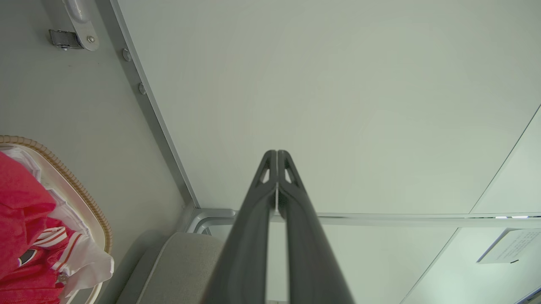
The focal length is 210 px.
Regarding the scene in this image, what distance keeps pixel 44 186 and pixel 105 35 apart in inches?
17.97

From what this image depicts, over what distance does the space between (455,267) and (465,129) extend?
0.838 meters

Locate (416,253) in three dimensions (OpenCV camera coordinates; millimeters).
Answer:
(693, 522, 949)

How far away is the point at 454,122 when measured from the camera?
1.855 ft

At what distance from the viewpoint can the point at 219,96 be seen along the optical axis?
61.6 cm

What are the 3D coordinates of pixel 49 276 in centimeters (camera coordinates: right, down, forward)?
(-35.5, 21.3, 29.9)

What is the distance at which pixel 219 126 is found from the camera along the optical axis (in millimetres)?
676

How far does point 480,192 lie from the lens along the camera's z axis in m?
0.704

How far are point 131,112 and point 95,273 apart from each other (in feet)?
1.512

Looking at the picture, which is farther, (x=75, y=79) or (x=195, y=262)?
(x=195, y=262)

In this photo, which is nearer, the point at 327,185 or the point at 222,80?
the point at 222,80

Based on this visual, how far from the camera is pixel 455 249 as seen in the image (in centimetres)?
88.6

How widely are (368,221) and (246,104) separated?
27.47 inches

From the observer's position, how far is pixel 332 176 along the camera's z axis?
74.9 centimetres

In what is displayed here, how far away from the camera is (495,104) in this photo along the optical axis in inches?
20.39

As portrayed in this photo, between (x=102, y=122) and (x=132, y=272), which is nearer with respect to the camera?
(x=102, y=122)

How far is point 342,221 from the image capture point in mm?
873
